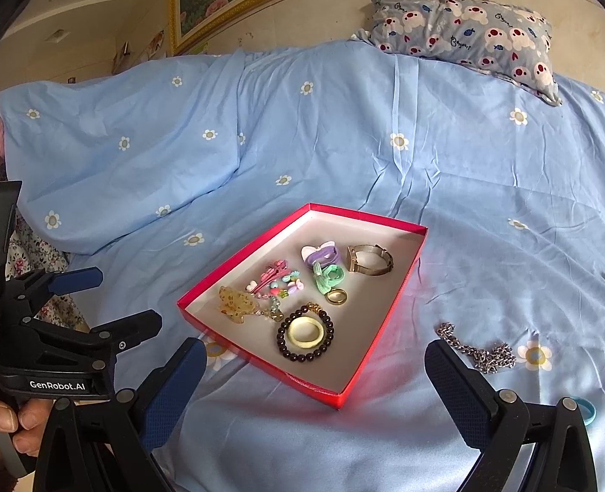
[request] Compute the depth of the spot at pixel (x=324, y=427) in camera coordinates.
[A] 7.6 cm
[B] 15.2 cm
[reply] [B]
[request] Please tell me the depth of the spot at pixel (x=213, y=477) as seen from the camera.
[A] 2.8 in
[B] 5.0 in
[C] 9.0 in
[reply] [B]
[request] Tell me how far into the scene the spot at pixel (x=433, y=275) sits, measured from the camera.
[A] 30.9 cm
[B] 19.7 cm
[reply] [A]
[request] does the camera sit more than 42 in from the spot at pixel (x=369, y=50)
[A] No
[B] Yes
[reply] [A]
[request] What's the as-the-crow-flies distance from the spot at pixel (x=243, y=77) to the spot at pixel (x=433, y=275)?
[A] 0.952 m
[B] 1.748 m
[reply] [A]
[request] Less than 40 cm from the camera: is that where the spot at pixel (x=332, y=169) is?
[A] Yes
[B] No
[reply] [B]
